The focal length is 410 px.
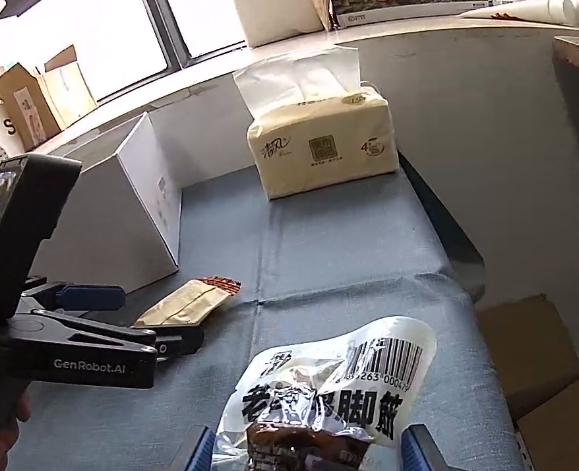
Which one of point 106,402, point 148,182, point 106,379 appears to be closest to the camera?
point 106,379

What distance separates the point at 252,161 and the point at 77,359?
15.71 inches

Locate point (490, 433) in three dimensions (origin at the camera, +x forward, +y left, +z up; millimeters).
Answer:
(152, -93, -86)

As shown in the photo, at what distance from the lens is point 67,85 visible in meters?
0.87

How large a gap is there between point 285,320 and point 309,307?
18 millimetres

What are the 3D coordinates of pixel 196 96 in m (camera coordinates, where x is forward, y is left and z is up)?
(0.487, 0.116, 0.180)

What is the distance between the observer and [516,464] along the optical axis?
0.14m

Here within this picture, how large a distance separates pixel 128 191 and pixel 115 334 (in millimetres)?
147

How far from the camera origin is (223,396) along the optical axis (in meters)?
0.22

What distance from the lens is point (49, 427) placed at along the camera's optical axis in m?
0.23

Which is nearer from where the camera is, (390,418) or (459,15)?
(390,418)

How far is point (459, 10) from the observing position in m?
0.65

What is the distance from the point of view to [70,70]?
89.2 centimetres

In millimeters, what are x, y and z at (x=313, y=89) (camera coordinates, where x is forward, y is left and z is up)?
(387, -22, 147)

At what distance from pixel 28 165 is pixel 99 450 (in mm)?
173

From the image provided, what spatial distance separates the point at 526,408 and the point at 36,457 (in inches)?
26.05

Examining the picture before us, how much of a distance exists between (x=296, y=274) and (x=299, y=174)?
0.14 m

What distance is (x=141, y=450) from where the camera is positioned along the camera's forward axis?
0.20 m

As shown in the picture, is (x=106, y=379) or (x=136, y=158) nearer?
(x=106, y=379)

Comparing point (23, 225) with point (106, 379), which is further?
point (106, 379)

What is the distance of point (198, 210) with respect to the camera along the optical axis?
18.02 inches

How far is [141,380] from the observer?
0.18 metres

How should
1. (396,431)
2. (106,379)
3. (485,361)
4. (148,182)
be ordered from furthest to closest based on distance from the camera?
(148,182) → (485,361) → (106,379) → (396,431)
